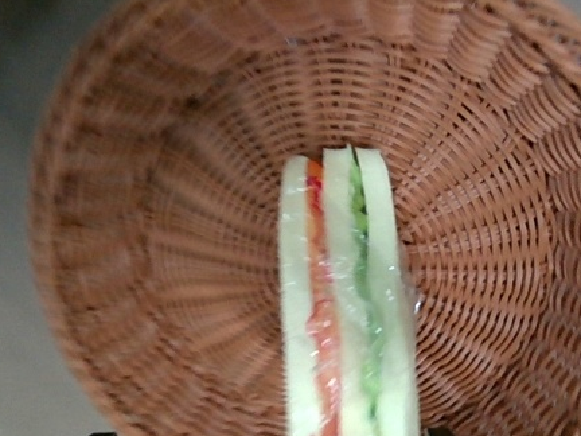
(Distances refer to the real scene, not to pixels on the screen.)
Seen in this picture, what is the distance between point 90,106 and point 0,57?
3.63 inches

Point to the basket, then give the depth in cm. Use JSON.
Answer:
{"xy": [164, 202], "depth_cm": 27.4}

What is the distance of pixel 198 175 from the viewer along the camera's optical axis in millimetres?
272

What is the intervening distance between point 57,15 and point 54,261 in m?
0.123

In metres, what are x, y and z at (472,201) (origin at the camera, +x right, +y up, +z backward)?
(0.088, 0.008, -0.247)

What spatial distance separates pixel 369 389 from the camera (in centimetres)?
21.1

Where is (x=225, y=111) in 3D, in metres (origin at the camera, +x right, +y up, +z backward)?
(-0.030, 0.050, -0.259)

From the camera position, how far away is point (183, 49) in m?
0.231

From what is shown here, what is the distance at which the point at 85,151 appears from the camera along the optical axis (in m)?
0.242

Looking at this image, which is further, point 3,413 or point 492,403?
point 3,413

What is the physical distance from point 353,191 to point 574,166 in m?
0.095

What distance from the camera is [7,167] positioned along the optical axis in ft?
0.997

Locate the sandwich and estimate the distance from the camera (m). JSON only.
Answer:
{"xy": [349, 339], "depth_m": 0.212}

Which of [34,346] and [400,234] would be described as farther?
[34,346]

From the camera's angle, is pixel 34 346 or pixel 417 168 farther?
pixel 34 346

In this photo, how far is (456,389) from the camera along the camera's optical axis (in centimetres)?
26.7

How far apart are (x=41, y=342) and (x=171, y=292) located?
0.111 meters

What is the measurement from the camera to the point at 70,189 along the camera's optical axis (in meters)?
0.244

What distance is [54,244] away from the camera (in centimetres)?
24.2
